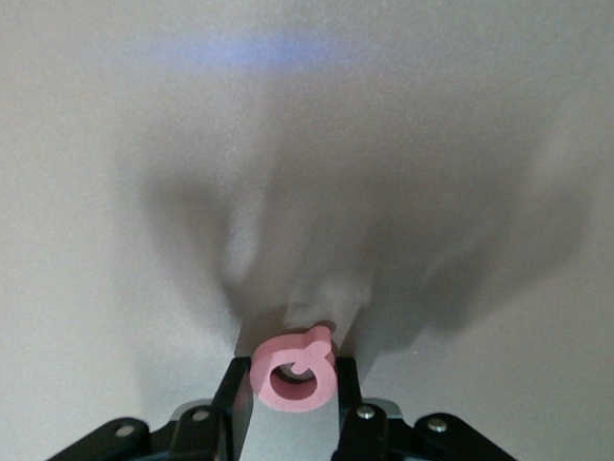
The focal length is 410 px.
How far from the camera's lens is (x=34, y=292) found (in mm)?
154

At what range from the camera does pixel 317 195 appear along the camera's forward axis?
0.428 ft

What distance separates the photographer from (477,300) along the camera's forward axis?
14.5 cm

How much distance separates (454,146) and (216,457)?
104 mm

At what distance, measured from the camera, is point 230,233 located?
5.44 inches

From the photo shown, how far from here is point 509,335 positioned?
151mm

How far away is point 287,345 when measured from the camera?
0.493ft

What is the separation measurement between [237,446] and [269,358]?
31mm

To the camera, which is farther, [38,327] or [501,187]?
[38,327]

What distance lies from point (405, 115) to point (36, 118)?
11.0cm

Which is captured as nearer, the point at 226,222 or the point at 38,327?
the point at 226,222

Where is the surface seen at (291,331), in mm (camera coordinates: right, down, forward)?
(-6, 38, 156)

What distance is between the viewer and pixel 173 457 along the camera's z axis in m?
0.092

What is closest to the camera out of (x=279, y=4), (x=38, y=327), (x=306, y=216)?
(x=279, y=4)

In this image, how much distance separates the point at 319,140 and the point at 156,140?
50 mm

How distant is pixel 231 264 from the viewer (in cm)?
14.4

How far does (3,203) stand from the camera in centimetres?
13.8

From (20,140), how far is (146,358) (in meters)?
0.091

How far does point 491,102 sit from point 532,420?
0.454 feet

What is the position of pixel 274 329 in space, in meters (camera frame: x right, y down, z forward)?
(-0.012, 0.038, 0.156)

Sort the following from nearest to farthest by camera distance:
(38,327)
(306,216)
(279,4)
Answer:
(279,4), (306,216), (38,327)

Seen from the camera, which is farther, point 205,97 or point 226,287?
point 226,287

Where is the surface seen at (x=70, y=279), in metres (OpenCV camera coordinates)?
(-0.086, 0.018, 0.150)
